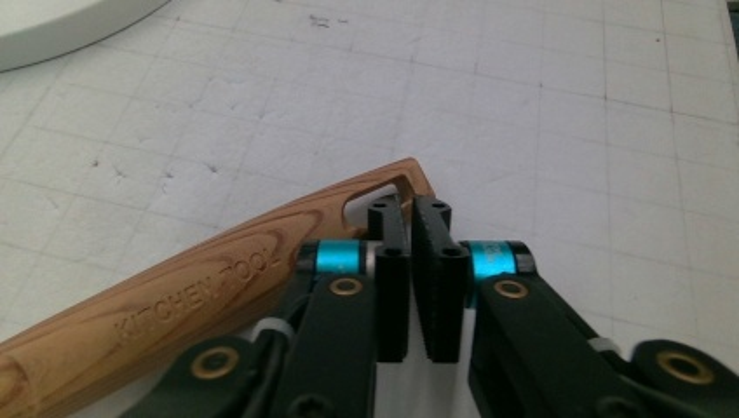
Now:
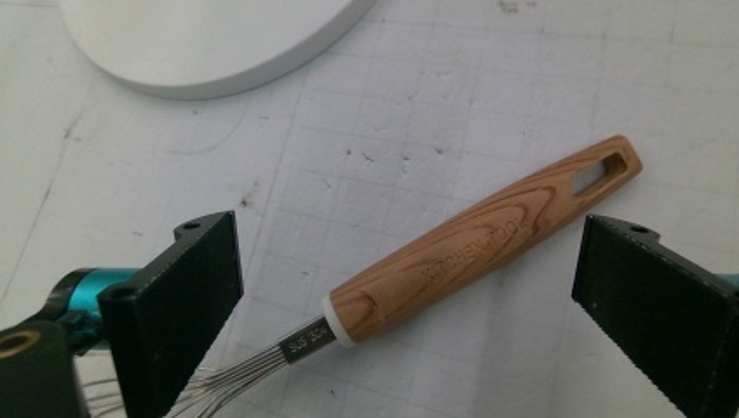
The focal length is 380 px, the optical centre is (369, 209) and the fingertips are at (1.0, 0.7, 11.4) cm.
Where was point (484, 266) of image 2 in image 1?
[218, 316]
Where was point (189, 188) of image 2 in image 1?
out of view
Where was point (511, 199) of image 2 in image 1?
[266, 225]
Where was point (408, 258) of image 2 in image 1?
[102, 304]
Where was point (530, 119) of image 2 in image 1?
[326, 138]
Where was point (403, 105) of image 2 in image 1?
[180, 112]
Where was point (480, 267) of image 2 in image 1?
[211, 316]
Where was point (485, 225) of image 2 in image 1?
[222, 258]
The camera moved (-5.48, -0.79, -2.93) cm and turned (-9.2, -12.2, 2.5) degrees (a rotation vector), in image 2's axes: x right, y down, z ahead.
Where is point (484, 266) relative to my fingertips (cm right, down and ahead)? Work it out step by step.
Same point in image 1: (218, 316)
Lens distortion: small
Without the rotation = (218, 316) rotated by (9.2, 12.2, -2.5) degrees = (312, 252)
Shift in x = 312 - 484 = -172 px
Pixels from centre = 312 - 369 = -57 px
Depth = (focal length * move right - pixels from centre * move ahead) / shift = (380 * (-5.48) - (-57) * (-2.93)) / (-172) = (-2082.4 - 167.01) / (-172) = -2249.41 / (-172) = 13.1 cm
Right of the camera = (x - centre x) * depth / focal length = (484 - 369) * 13.1 / 380 = 4.0 cm
Down from the camera = (y - centre y) * depth / focal length = (266 - 209) * 13.1 / 380 = 2.0 cm
From the fingertips = (right, down, depth) - fingertips = (4.0, 2.0, 13.1) - (1.0, 0.7, 11.4) = (3.0, 1.3, 1.7) cm
Between the fingers? maybe
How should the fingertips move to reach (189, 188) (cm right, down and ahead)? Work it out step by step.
Same point in image 1: out of view, so can't triangulate
Depth: about 17.9 cm
Right of the camera = (x - centre x) * depth / focal length = (189 - 369) * 17.9 / 380 = -8.5 cm
Down from the camera = (y - centre y) * depth / focal length = (188 - 209) * 17.9 / 380 = -1.0 cm
From the fingertips = (right, down, depth) - fingertips = (-8.5, -1.0, 17.9) - (1.0, 0.7, 11.4) = (-9.5, -1.7, 6.5) cm
Between the fingers? no
